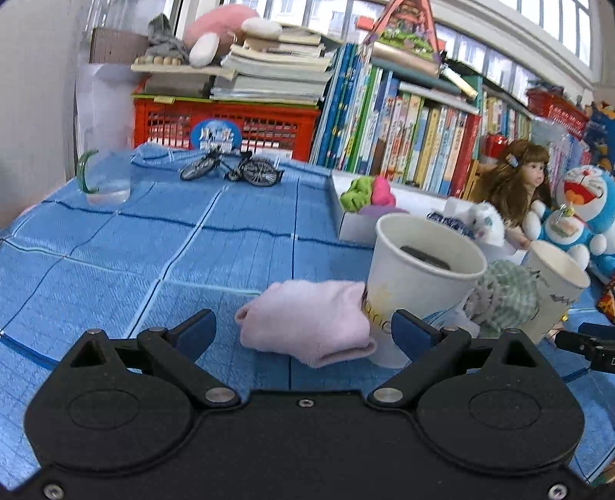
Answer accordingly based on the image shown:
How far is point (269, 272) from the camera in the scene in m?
0.251

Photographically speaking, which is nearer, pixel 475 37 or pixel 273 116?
pixel 273 116

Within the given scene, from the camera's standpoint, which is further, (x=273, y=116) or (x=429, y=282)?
(x=273, y=116)

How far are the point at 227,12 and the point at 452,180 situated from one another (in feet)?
1.988

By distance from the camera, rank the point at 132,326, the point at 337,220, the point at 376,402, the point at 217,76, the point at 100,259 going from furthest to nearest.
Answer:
1. the point at 217,76
2. the point at 337,220
3. the point at 100,259
4. the point at 132,326
5. the point at 376,402

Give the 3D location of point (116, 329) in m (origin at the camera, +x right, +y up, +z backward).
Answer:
(-0.126, -0.058, -0.156)

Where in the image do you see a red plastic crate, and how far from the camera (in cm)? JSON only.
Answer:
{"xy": [227, 123], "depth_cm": 49.8}

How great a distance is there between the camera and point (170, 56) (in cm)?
42.7

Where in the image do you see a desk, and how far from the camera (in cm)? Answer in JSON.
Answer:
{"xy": [162, 246], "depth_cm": 25.3}

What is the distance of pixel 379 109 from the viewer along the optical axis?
1.738 ft

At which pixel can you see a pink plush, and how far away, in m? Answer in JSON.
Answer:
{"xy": [215, 30], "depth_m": 0.407}

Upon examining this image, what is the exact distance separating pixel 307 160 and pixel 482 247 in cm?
35.1

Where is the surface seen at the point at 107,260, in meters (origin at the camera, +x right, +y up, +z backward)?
(-0.177, -0.017, -0.213)

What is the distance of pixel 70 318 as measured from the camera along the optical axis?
0.147m

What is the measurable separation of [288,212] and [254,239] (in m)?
0.088

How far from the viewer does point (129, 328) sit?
16.0cm

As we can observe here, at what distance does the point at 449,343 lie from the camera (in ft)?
0.264

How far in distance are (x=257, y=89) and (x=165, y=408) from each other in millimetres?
518

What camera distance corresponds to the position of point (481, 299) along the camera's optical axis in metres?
0.199

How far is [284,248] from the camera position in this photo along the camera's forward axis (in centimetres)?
29.0
